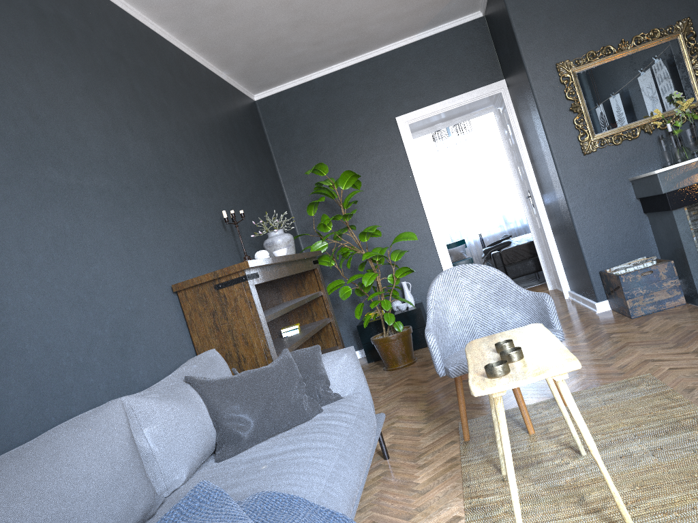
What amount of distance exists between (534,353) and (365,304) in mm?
4498

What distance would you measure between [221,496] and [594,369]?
8.21 feet

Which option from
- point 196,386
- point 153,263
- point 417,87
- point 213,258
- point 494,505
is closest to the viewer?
point 494,505

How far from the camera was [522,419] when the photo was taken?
297 cm

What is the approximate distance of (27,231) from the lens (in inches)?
90.5

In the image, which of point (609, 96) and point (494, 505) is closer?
point (494, 505)

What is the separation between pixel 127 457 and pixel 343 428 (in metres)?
0.86

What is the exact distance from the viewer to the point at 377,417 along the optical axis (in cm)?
300

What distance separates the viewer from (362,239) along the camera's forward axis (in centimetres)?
525

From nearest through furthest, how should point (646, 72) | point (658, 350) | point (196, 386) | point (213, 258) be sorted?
point (196, 386), point (658, 350), point (213, 258), point (646, 72)

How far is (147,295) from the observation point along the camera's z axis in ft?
9.92

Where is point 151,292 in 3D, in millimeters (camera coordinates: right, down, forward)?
(-1003, 108, 3071)

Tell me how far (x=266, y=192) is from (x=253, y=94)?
1.27 meters

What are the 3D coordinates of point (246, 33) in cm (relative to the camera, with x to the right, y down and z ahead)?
(-82, -191, 483)

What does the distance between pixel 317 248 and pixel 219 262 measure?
1382 millimetres

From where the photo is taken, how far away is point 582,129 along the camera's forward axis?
4837 mm

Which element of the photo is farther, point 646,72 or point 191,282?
point 646,72

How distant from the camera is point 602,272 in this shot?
4799 mm

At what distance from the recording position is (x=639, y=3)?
15.6ft

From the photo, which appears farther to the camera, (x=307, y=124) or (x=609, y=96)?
(x=307, y=124)

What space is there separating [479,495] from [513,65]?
13.7 feet

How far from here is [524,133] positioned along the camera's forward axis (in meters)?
5.85

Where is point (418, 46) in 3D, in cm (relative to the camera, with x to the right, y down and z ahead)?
(70, -228, 614)
